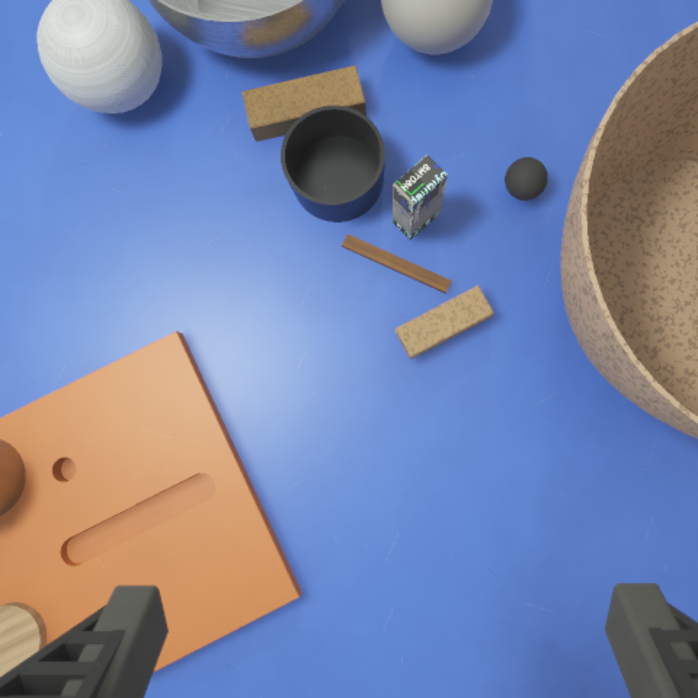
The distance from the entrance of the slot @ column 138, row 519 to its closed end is 6 millimeters.
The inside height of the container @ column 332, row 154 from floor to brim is 30 millimeters.
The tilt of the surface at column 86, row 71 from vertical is 39°.
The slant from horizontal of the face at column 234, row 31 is 88°.
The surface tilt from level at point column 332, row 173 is 0°.
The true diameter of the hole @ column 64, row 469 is 14 millimeters.
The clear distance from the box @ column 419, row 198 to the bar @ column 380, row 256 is 13 millimeters.
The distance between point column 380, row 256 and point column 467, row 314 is 64 millimeters.
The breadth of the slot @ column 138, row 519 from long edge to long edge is 16 millimeters.
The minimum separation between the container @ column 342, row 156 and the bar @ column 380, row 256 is 9 millimeters.
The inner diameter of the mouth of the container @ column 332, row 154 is 55 millimeters.
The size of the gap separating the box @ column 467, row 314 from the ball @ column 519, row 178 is 59 millimeters.
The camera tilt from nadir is 9°.
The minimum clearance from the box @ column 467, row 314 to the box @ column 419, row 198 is 46 millimeters.
